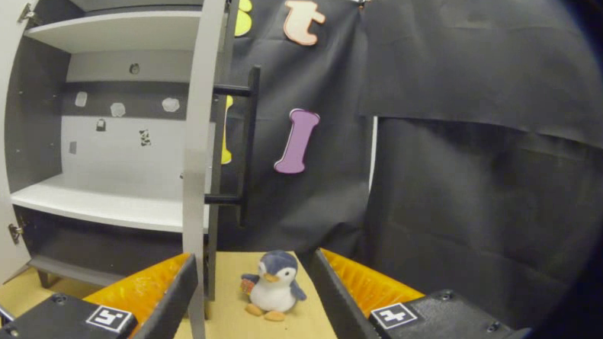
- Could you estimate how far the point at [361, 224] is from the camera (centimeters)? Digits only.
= 114.2
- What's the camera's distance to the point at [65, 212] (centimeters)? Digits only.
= 30.2
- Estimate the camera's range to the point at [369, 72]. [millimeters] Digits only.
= 964
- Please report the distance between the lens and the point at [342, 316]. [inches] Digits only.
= 3.7
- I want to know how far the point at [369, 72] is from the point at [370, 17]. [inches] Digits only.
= 13.4
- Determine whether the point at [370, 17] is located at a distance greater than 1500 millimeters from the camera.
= nope
